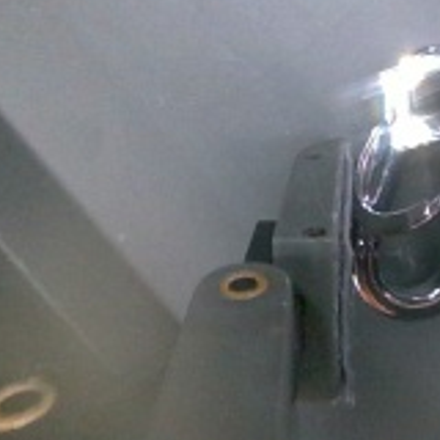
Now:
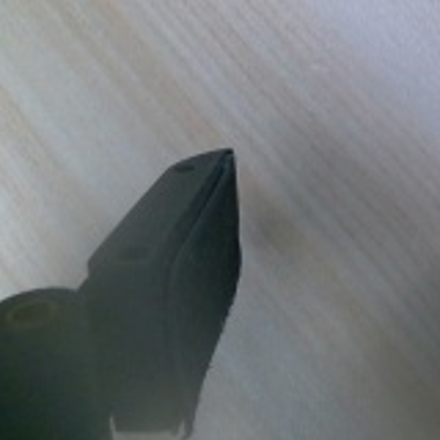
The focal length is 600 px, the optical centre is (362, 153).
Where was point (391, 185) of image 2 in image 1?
out of view
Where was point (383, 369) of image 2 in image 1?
out of view
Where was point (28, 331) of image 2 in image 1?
on the gripper
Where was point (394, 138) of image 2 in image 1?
out of view
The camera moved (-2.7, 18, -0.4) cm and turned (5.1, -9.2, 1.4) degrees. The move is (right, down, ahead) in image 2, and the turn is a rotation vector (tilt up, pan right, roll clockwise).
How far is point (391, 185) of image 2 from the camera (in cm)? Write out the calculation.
In image 1: out of view, so can't triangulate
Depth ≈ 11.4 cm
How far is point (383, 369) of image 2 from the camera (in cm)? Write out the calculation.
In image 1: out of view, so can't triangulate
Depth ≈ 11.2 cm
